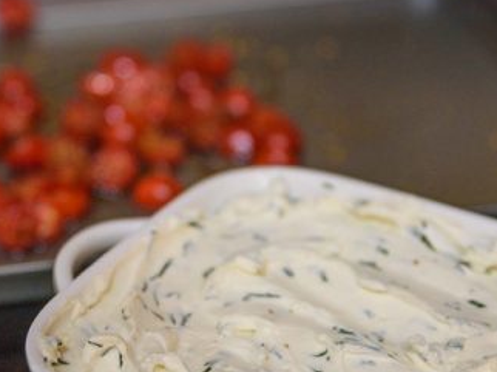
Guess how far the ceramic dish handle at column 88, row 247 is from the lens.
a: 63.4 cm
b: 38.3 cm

a: 63.4 cm

